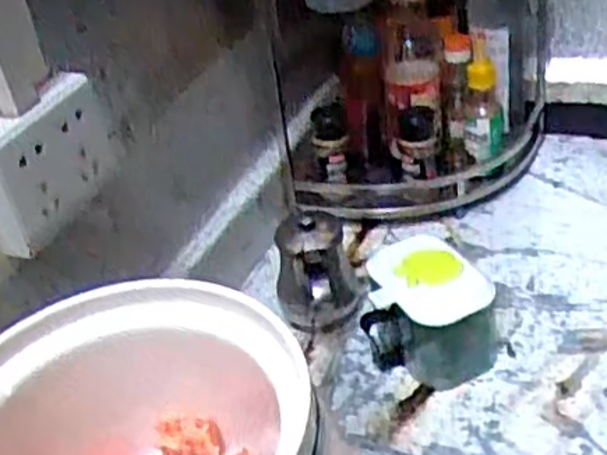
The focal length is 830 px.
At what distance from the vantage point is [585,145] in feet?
3.275

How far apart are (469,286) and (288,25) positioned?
415 millimetres

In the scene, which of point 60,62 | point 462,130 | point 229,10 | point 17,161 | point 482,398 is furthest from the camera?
point 462,130

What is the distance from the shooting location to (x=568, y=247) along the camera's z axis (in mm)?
845

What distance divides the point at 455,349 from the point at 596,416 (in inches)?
5.14

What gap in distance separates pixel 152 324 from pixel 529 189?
57.1 centimetres

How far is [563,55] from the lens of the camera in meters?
0.995

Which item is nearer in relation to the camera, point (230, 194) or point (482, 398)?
point (482, 398)

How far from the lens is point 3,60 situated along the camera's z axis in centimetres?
53.9

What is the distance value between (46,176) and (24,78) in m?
0.066

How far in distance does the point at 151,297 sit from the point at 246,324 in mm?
61

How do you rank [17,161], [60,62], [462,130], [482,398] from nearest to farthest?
[17,161] < [60,62] < [482,398] < [462,130]

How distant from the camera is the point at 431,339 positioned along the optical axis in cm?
72.8

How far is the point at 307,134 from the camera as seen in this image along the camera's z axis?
3.102 feet

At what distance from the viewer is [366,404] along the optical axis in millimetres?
711

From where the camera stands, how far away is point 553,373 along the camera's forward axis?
70.5 centimetres

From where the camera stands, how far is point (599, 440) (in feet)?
2.113

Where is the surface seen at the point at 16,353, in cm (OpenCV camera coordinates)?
(-16.9, 7.4, 49.7)

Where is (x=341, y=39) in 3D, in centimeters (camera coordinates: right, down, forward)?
(4.3, -21.6, 95.5)

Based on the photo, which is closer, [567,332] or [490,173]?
[567,332]

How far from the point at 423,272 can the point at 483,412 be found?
0.125 m

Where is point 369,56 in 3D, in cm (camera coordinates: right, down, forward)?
(7.6, -19.9, 96.7)

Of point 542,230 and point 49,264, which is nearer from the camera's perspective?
point 49,264
